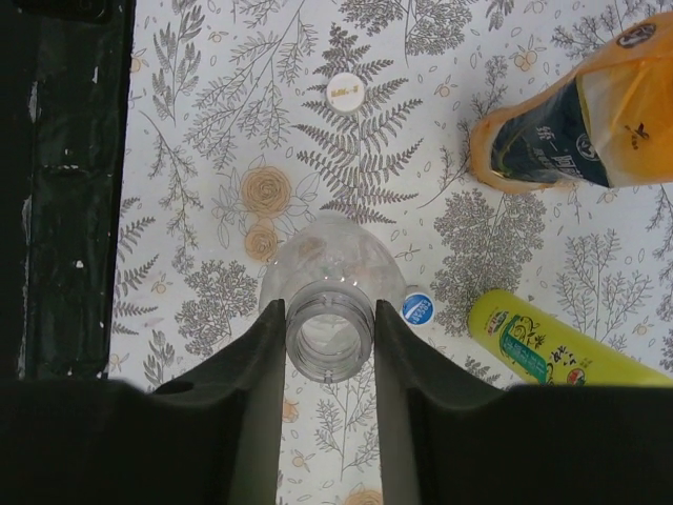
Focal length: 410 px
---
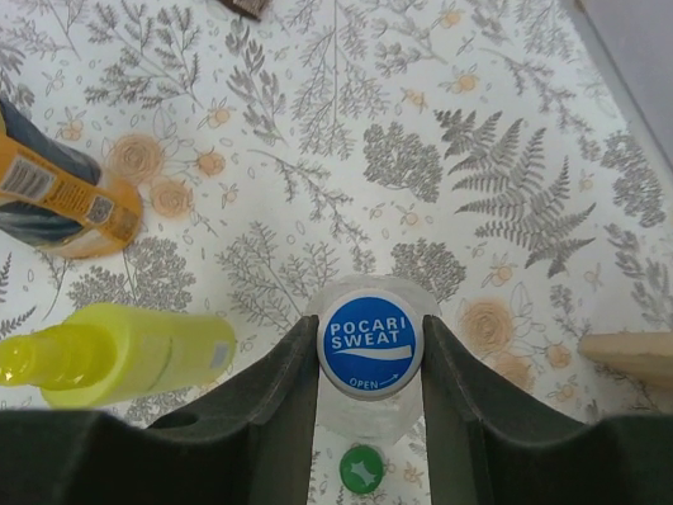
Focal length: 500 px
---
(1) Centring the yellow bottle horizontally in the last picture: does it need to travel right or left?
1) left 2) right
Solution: 2
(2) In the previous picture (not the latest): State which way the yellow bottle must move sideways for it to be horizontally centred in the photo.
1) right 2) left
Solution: 2
